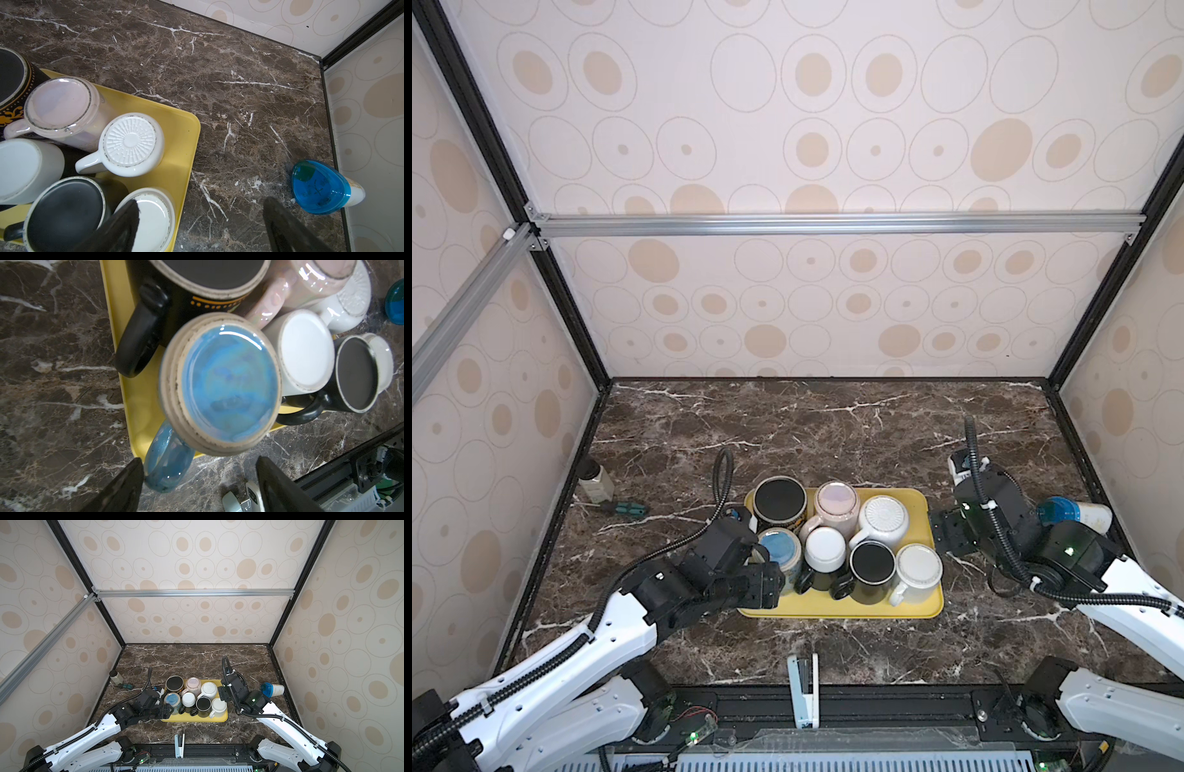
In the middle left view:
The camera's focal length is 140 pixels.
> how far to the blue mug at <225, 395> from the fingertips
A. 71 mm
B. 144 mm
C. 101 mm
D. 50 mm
D. 50 mm
